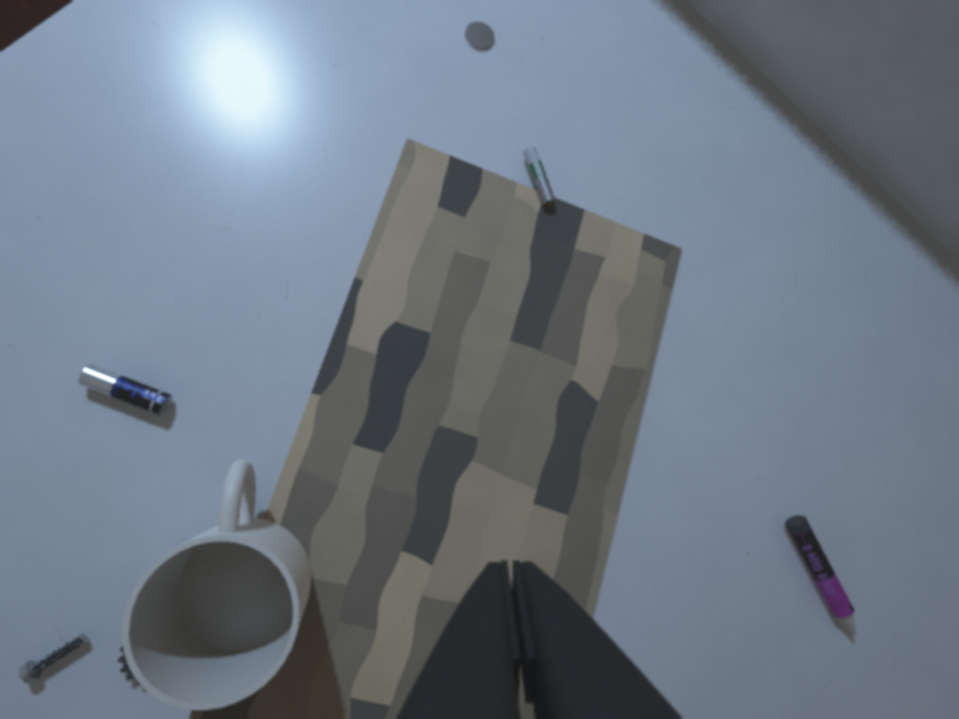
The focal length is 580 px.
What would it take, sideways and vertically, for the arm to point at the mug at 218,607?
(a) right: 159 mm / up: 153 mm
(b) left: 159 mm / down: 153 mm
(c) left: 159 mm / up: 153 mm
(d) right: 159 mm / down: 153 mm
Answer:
b
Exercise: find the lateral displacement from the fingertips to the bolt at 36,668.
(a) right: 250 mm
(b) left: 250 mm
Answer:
b
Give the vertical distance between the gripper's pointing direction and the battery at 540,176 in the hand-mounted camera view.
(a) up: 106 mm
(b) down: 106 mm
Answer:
a
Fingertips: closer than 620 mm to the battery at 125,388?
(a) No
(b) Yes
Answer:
b
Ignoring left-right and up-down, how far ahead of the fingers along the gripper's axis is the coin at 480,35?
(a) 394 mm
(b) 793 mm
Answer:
a
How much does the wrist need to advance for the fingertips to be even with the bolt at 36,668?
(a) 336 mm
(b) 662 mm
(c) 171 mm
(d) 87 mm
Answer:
c
